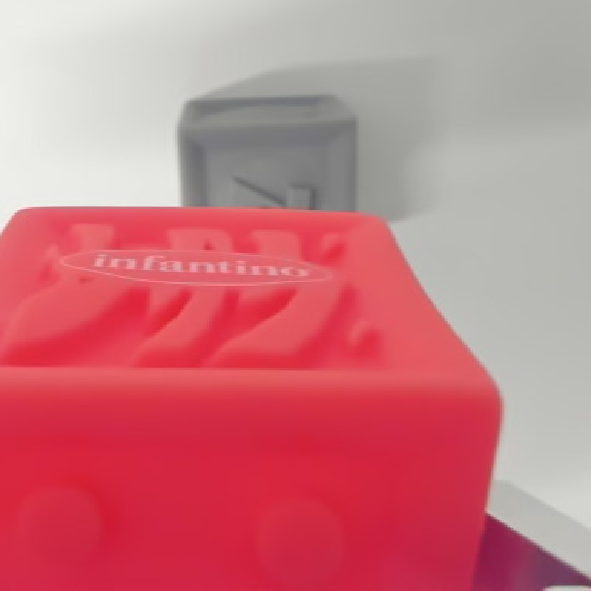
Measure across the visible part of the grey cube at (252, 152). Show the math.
Real size ≈ 5.3 cm
Edge pixels: (180, 152), (355, 152)
Size in the image = 355 − 180 = 175 px
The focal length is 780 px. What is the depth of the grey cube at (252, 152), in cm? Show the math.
Distance = focal length × real size / size in the image = 780 × 5.3 / 175 = 23.6 cm
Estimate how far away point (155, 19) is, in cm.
27.5
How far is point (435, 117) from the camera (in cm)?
28.5
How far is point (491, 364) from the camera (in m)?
0.312
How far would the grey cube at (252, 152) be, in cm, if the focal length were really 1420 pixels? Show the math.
Distance = focal length × real size / size in the image = 1420 × 5.3 / 175 = 43.0 cm
